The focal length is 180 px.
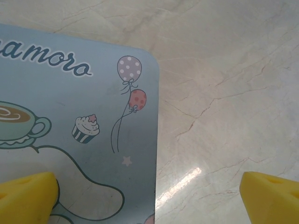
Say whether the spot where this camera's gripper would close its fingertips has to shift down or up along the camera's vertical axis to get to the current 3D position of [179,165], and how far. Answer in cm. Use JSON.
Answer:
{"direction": "down", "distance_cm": 2.2}

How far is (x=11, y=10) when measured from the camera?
0.164 metres

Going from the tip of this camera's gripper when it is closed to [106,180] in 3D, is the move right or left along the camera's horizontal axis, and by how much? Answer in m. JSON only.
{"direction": "left", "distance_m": 0.024}

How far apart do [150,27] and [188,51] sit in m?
0.053

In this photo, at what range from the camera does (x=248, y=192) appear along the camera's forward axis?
87 millimetres

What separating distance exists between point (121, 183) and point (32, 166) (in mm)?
47

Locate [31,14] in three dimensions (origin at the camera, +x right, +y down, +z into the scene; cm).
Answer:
(-10.7, -9.1, 16.8)

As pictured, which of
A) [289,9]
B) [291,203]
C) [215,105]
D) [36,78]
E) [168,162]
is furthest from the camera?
[289,9]

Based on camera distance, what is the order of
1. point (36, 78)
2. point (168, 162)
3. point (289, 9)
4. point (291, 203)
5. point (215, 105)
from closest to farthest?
point (291, 203) → point (36, 78) → point (168, 162) → point (215, 105) → point (289, 9)

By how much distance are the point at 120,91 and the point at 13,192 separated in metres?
0.068

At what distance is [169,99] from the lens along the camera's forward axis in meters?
0.202

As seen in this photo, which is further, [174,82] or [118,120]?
[174,82]

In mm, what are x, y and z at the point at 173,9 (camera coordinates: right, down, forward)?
(32, -123, 216)

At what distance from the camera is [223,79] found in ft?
0.749

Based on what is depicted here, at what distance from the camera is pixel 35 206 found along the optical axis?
0.077 m

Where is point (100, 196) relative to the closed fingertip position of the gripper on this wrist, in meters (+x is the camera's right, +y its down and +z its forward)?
(-0.026, 0.011, 0.008)

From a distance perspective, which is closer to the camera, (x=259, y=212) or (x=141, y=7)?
(x=259, y=212)

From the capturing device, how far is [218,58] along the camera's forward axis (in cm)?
22.9

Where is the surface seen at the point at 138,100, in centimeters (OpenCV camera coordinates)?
(-0.5, -0.8, 11.2)

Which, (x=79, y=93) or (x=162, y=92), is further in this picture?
(x=162, y=92)

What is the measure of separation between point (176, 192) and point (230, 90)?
14.0cm

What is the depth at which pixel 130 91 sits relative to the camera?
4.37 inches

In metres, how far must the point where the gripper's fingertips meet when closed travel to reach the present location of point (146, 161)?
0.018

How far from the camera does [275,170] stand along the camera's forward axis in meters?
0.238

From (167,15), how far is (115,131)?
6.64 inches

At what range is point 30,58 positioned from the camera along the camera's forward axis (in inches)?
3.77

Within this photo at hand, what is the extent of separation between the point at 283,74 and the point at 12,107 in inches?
12.61
